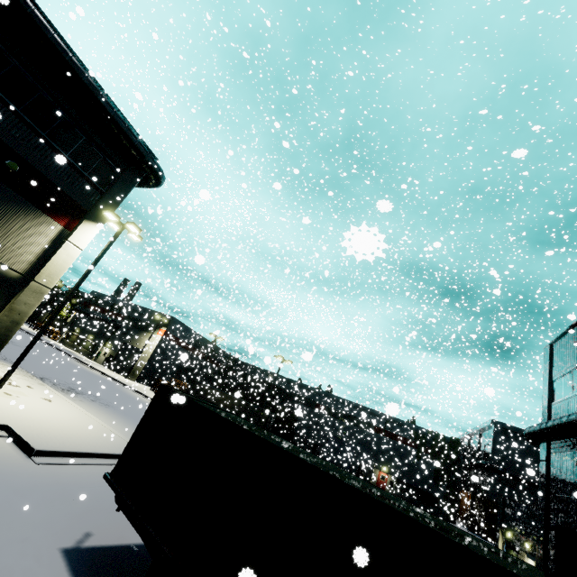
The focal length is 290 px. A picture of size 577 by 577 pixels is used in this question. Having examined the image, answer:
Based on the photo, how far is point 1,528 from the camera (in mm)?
5875

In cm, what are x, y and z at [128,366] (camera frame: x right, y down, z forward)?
(-2503, 1220, 4512)

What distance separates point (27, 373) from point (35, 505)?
51.0 feet

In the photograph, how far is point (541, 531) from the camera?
15562 mm

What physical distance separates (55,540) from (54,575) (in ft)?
3.54

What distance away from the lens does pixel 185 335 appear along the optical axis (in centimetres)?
5016

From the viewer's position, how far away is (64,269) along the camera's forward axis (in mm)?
15297

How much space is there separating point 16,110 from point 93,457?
15.1 m

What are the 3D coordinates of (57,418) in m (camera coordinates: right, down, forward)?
(-10.23, 5.76, 12.77)

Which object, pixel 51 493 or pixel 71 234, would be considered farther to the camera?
pixel 71 234

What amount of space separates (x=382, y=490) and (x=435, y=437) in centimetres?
5039

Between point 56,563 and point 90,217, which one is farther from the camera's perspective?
point 90,217

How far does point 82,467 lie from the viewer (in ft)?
32.7

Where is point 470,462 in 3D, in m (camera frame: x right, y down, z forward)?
(31.15, 29.91, 49.47)

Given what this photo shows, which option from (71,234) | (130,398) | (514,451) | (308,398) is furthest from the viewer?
(308,398)

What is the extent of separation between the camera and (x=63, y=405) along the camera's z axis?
50.0 ft

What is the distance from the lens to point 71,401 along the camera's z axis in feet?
54.0

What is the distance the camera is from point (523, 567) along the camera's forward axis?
3.47 metres

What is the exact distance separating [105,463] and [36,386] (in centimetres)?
945

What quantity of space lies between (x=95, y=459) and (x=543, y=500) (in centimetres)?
2308

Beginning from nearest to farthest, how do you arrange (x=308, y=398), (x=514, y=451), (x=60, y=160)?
(x=60, y=160)
(x=514, y=451)
(x=308, y=398)

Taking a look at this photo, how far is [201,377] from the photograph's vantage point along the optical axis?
184 ft

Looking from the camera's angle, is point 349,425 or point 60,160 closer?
point 60,160
